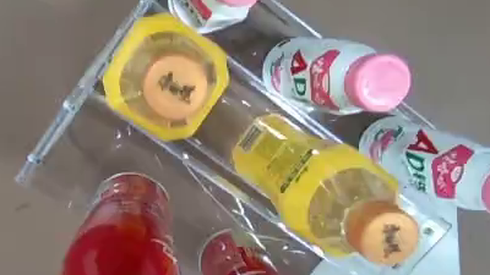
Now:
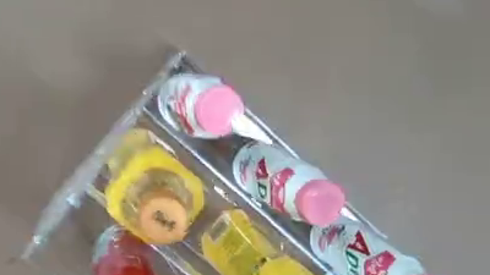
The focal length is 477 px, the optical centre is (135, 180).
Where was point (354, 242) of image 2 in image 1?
[416, 143]
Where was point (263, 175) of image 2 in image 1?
[301, 67]
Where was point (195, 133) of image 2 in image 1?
[211, 16]
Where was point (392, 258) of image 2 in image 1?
[469, 152]
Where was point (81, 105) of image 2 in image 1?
[80, 19]
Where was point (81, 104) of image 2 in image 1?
[80, 17]
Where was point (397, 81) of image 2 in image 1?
out of view
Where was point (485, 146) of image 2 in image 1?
out of view
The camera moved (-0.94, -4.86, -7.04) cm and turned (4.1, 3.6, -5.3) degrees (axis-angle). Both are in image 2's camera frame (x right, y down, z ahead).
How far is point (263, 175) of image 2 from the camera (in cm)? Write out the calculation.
In image 1: (301, 67)
Lens distortion: small
Corrected for the turn = (301, 67) rotated by (-4.1, -3.6, 5.3) degrees = (274, 118)
Parallax in y = 118 - 175 = -57 px
Pixels from centre = 118 - 180 = -62 px
Depth = (focal length * move down - pixels from centre * move ahead) / parallax = (477 * (-4.86) - (-62) * (-7.04)) / (-57) = (-2318.22 - 436.48) / (-57) = -2754.7 / (-57) = 48.3 cm
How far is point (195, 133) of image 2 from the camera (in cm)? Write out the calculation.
In image 1: (211, 16)
Lens distortion: small
Corrected for the turn = (211, 16) rotated by (-4.1, -3.6, 5.3) degrees = (192, 61)
Parallax in y = 61 - 133 = -72 px
Pixels from centre = 61 - 180 = -119 px
Depth = (focal length * move down - pixels from centre * move ahead) / parallax = (477 * (-4.86) - (-119) * (-7.04)) / (-72) = (-2318.22 - 837.76) / (-72) = -3155.98 / (-72) = 43.8 cm
